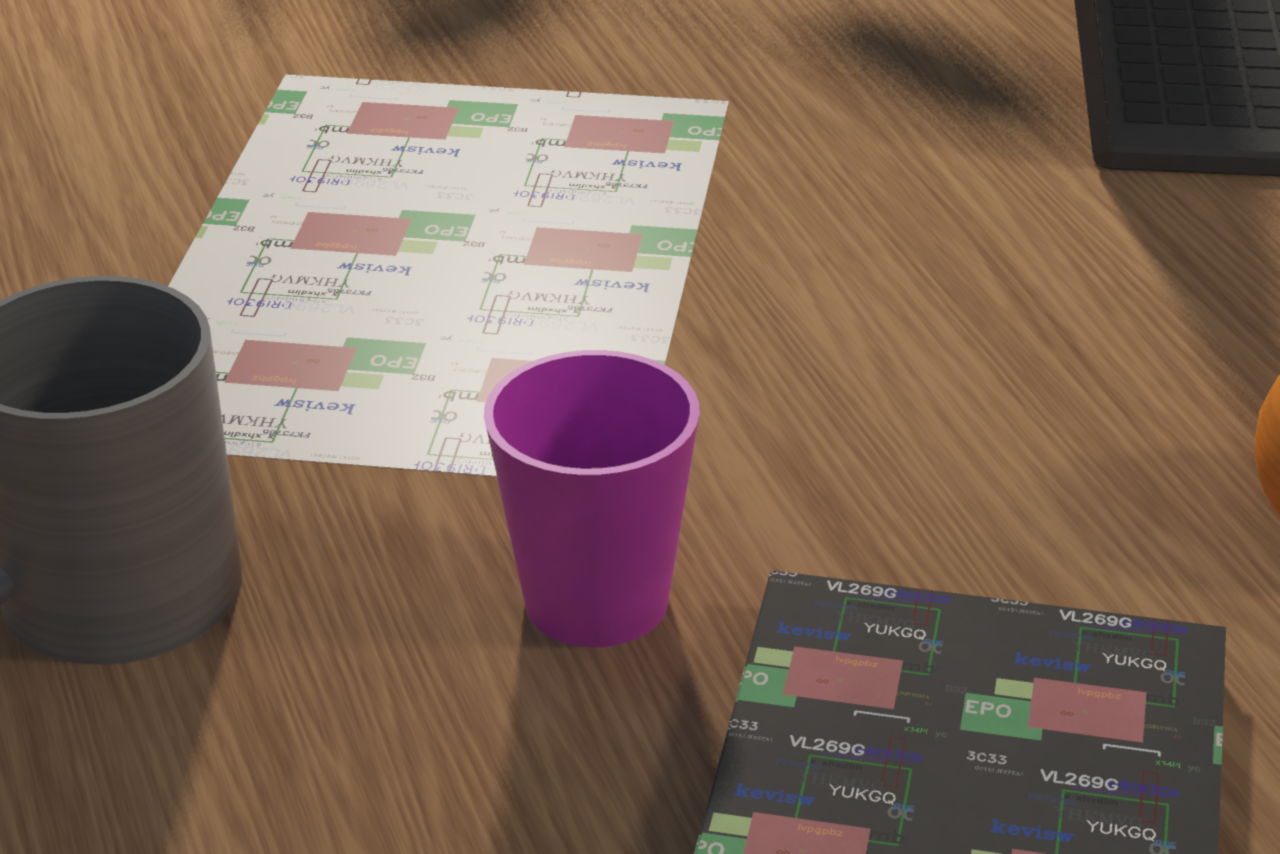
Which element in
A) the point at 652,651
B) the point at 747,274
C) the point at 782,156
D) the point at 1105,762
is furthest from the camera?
the point at 782,156

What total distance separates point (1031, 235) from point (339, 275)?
290mm

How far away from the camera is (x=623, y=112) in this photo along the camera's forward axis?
114.3 centimetres

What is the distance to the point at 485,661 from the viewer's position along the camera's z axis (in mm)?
835

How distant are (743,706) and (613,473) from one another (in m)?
0.085

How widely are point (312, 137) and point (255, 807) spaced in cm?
42.8

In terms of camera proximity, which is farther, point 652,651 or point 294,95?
point 294,95

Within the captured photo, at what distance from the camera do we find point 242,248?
41.35 inches

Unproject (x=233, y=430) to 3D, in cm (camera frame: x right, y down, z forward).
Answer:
(-15.4, 0.1, 94.4)

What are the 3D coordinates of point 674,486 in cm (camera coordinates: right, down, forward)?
(1.1, 1.9, 80.7)

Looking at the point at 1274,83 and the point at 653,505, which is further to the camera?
the point at 1274,83

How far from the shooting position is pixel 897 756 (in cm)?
77.1

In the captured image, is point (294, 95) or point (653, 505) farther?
point (294, 95)

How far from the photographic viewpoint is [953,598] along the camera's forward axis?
83.2cm

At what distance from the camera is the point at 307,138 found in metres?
1.127

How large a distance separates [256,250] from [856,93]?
294 millimetres

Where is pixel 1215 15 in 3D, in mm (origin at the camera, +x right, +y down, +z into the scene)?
(274, -196, 1189)

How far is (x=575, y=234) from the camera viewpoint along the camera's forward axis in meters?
1.057

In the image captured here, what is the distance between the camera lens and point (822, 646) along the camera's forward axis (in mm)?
813

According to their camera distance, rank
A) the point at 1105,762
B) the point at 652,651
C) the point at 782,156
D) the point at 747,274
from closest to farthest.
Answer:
the point at 1105,762 < the point at 652,651 < the point at 747,274 < the point at 782,156

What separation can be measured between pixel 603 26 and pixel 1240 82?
11.96 inches

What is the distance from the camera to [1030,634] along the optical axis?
0.817 metres

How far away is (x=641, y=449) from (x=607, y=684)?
8.2 centimetres
